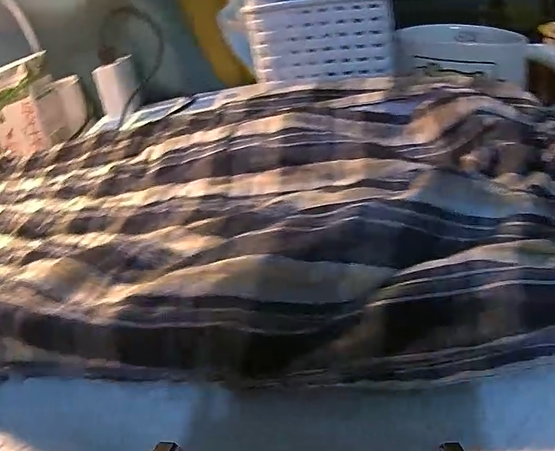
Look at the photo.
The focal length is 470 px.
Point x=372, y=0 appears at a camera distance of 27.2 centimeters.
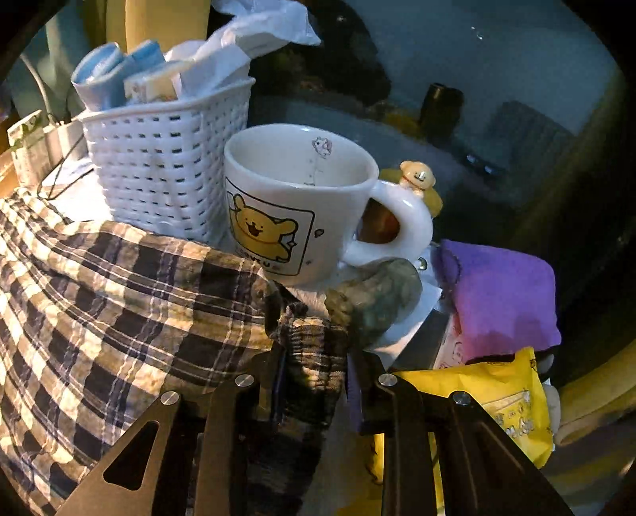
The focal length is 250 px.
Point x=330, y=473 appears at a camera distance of 9.4 centimeters.
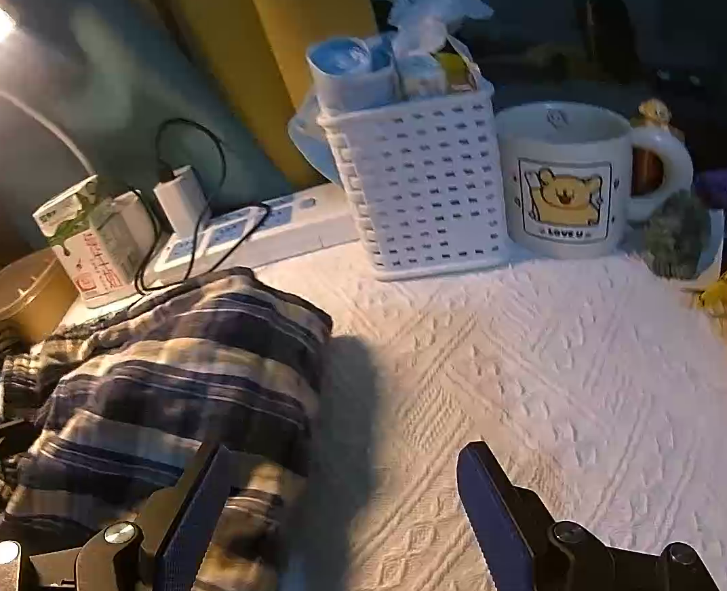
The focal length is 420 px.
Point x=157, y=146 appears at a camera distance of 31.4 centimeters.
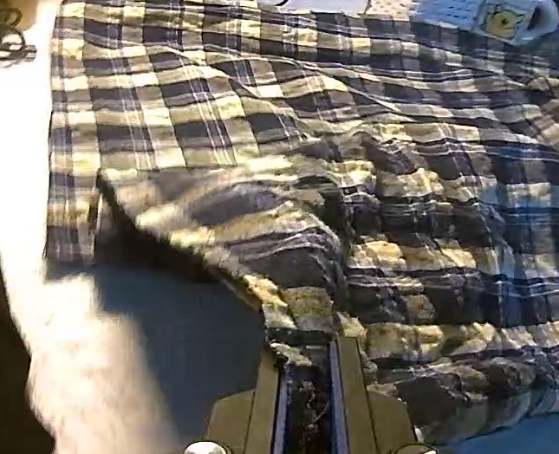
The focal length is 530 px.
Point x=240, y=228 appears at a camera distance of 16.1 centimeters.
